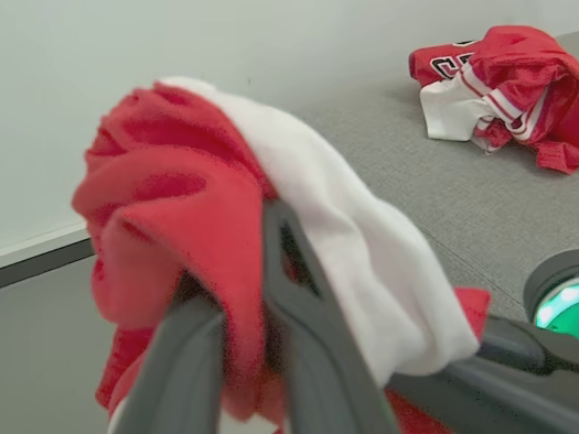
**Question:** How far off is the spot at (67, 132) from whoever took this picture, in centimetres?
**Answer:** Approx. 71.0 cm.

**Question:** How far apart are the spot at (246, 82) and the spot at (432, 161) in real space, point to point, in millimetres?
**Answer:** Approx. 390 mm.

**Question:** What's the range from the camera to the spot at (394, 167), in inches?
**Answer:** Approx. 22.9 in.

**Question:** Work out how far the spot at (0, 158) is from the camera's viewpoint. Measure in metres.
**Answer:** Approx. 0.667 m.

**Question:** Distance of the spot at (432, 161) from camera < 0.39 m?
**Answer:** No.

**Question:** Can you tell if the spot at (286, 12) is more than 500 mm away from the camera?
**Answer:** Yes.

